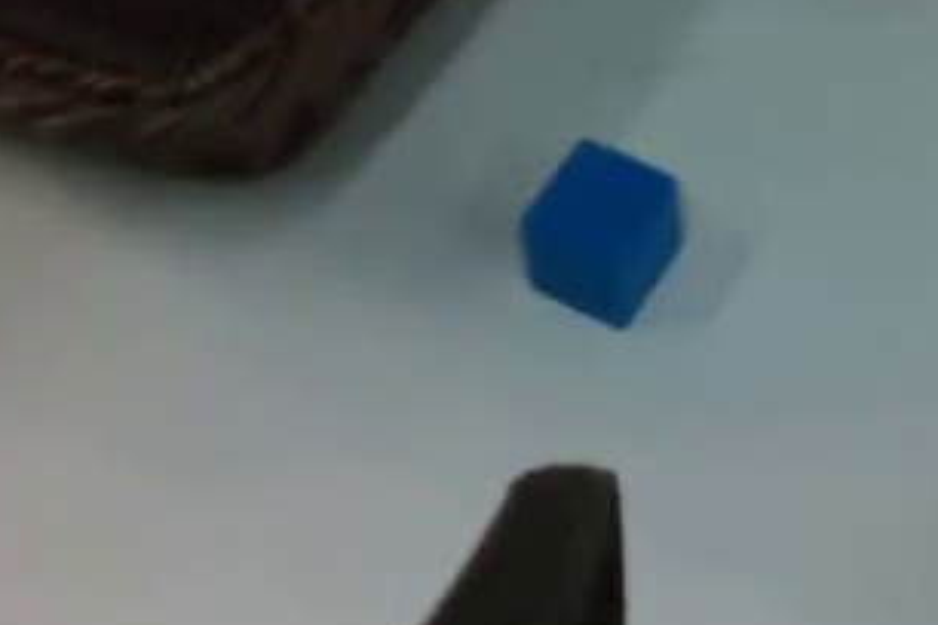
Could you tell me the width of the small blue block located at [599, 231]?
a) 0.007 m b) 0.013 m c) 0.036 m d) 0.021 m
c) 0.036 m
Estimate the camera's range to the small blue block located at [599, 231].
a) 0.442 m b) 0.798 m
a) 0.442 m
